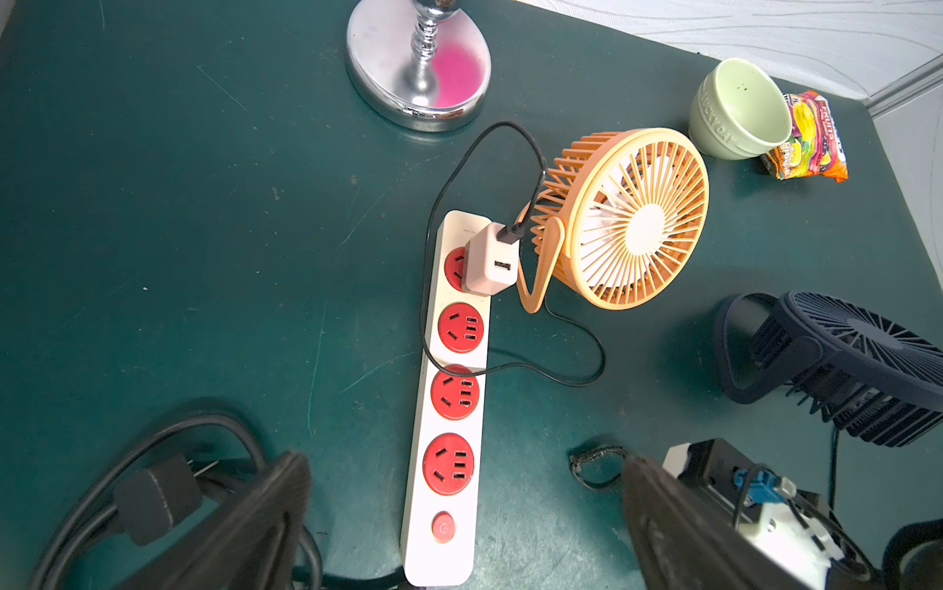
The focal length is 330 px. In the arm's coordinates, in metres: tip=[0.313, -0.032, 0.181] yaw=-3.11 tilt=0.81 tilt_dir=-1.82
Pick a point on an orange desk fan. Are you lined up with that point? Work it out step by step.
Orange desk fan: pixel (620, 210)
Going straight down, the gripper lands at: (404, 425)
Gap right in the image ≈ 0.132 m
Gap up in the image ≈ 0.137 m
Image right, in the arm's axes = (cos(yaw), sin(yaw)) = (cos(-3.11), sin(-3.11)) = (-1.000, -0.032)
Image up, in the arm's axes = (-sin(yaw), cos(yaw)) = (0.032, -1.000)
Move = gap right * image right + gap up * image up = 0.132 * (-1.000, -0.032) + 0.137 * (0.032, -1.000) = (-0.128, -0.141) m
New position = tip + move = (0.313, -0.032) + (-0.128, -0.141) = (0.185, -0.173) m
Length of the move = sqrt((-0.128)^2 + (-0.141)^2) = 0.190 m
Lined up (within 0.02 m)? 0.190 >= 0.02, so no
